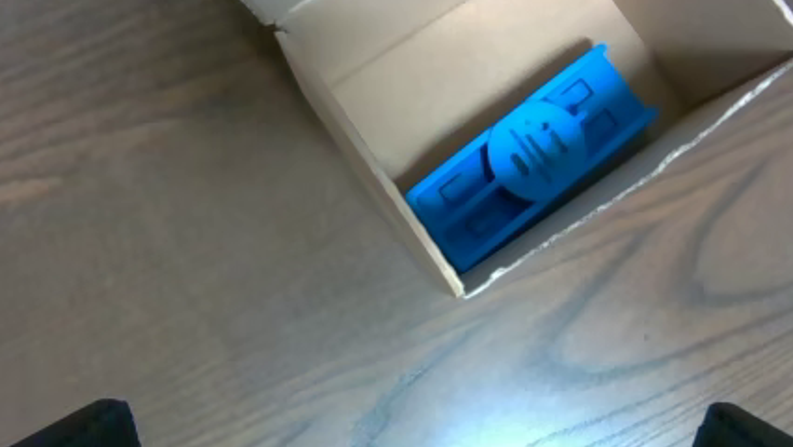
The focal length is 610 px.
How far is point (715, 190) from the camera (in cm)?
35.4
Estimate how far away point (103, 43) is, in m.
0.347
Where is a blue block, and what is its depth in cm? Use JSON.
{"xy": [486, 194], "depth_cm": 32.4}
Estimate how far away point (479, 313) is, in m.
0.342
